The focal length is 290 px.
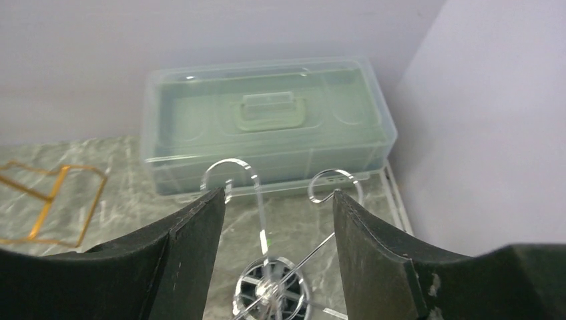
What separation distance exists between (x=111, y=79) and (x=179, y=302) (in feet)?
1.838

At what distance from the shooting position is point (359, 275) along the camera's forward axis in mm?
89

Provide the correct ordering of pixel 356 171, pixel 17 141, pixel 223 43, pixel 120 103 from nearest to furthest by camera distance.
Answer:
pixel 223 43 < pixel 356 171 < pixel 120 103 < pixel 17 141

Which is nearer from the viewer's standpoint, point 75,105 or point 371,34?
point 371,34

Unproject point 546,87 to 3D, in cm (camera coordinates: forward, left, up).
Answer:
(33.3, -30.0, 8.3)

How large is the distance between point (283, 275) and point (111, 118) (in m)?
0.488

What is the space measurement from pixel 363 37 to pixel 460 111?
0.211 m

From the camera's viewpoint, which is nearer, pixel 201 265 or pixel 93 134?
pixel 201 265

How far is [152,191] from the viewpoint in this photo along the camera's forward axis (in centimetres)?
61.7

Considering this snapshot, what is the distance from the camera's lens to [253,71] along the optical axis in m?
0.507

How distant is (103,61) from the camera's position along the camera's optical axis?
49.2cm

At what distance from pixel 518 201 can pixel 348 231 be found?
0.405 m

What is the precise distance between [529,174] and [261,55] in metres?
0.444

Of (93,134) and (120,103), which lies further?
(93,134)

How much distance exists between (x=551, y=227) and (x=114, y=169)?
2.492ft

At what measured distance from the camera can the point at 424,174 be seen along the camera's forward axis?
0.595 metres

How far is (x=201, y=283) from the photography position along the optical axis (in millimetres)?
109

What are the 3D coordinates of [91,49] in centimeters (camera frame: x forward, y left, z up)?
(46.8, 32.2, 17.9)

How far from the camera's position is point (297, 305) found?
52.1 cm

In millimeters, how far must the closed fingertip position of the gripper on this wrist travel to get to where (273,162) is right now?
321

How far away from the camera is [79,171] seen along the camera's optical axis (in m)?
0.627

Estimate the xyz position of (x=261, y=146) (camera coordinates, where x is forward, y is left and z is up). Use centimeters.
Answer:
(44.3, 4.1, 1.9)

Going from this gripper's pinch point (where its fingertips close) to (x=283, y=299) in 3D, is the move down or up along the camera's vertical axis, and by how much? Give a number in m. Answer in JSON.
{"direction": "down", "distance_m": 0.237}

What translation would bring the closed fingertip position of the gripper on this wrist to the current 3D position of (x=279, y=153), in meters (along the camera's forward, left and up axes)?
(0.303, 0.007, 0.027)

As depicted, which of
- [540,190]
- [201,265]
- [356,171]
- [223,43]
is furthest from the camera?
[356,171]

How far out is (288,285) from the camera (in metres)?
0.537

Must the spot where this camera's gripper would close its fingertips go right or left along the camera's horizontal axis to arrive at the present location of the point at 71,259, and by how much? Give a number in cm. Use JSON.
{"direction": "left", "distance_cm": 2.9}
